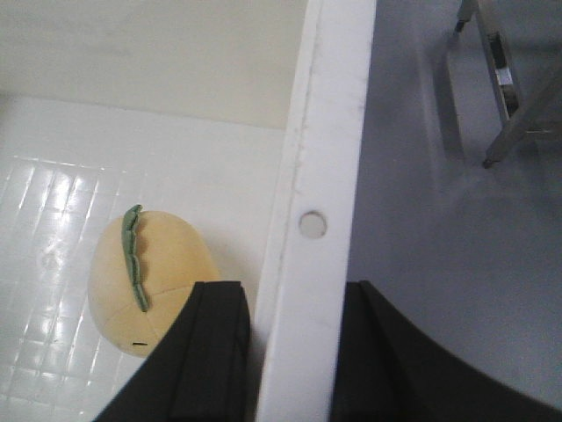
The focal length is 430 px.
- By how much does the camera's distance to the point at (536, 357) exceed its distance to the point at (315, 165)?
[A] 48.2 cm
[B] 199.6 cm
[C] 23.7 cm
[D] 98.1 cm
- D
- Quick one: the point at (441, 160) nearer the lens than the point at (216, 168)?
[A] No
[B] Yes
- A
- So which is further, the point at (178, 340) or the point at (461, 67)?
[A] the point at (178, 340)
[B] the point at (461, 67)
- B
- Camera-to-point at (176, 176) range?
[A] 15.4 cm
[B] 33.7 cm
[C] 73.4 cm
- B
- how far between the point at (176, 176) and the point at (315, 165)
[A] 25.8 cm
[B] 12.5 cm
- A
- What distance separates the point at (536, 357) from the point at (216, 168)?
[A] 53.8 cm
[B] 108.6 cm
[C] 219.2 cm
[D] 442.5 cm
- B
